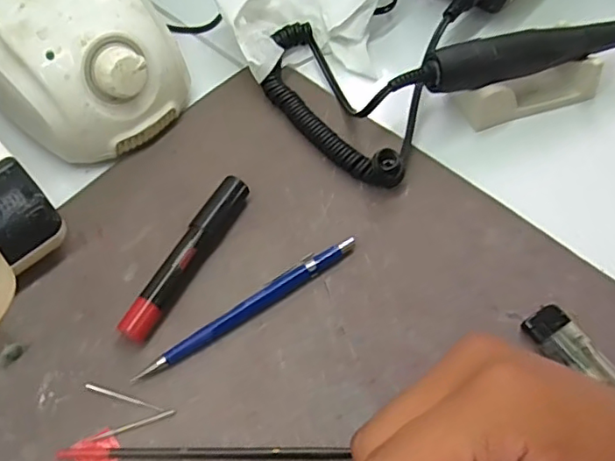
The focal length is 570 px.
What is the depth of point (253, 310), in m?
0.30
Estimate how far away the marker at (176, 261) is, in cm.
31.9
